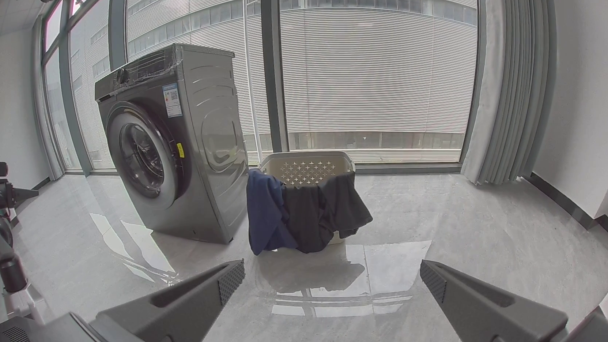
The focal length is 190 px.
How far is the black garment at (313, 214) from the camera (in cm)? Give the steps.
Actual span ~ 28.4 cm
Edge pixels: (286, 225), (359, 196)
Span in the image = sqrt((359 - 286)**2 + (225 - 196)**2) = 79 px
Depth = focal length * actual span / span in the image = 190 * 28.4 / 79 = 68.3 cm
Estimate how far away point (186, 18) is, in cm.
95.3
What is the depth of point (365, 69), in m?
1.171
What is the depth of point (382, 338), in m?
0.440
